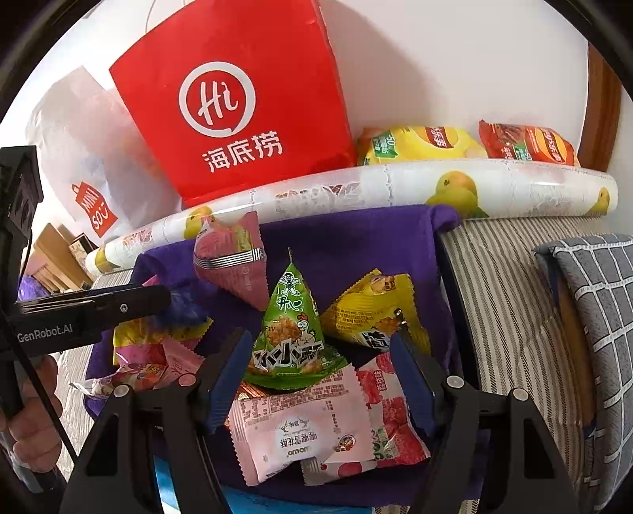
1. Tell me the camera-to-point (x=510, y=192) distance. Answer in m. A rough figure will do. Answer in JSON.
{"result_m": 0.17}
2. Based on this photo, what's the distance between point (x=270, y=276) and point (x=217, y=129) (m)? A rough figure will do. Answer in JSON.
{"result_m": 0.16}
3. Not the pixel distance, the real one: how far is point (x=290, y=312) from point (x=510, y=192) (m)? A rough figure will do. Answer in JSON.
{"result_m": 0.22}
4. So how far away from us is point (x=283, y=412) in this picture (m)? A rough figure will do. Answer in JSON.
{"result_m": 0.11}
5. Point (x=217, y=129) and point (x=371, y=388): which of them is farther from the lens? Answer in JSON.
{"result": "point (x=217, y=129)"}
